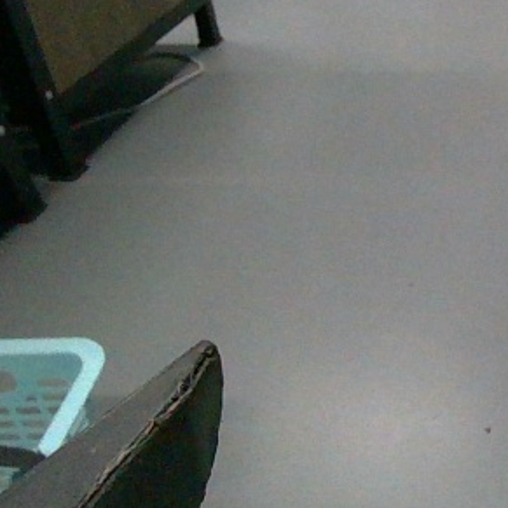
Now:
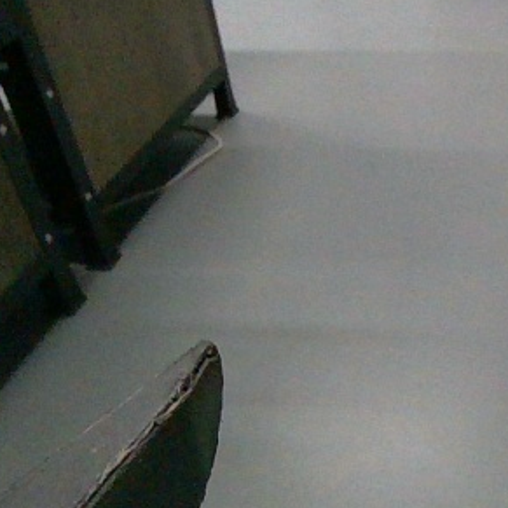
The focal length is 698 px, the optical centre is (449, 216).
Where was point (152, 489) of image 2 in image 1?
on the gripper
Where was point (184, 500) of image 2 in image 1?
on the gripper
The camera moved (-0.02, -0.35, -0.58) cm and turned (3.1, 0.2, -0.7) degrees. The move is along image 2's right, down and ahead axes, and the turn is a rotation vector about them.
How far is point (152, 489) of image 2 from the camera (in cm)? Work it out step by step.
Match in image 1: it moves with the camera, so can't triangulate
Estimated depth ≈ 7.8 cm
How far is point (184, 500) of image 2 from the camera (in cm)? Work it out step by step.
Match in image 1: it moves with the camera, so can't triangulate
Estimated depth ≈ 8.6 cm
